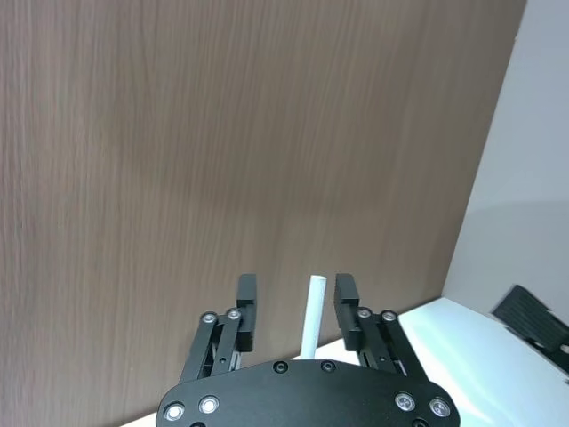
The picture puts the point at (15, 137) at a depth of two hundred five millimetres.
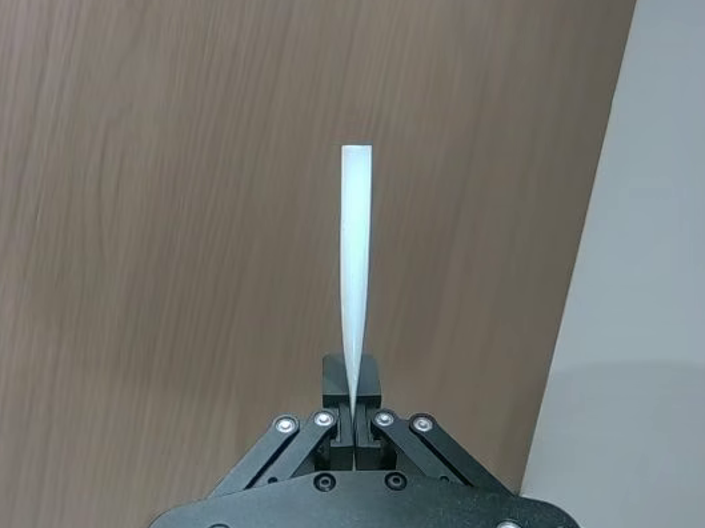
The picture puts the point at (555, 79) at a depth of six hundred three millimetres.
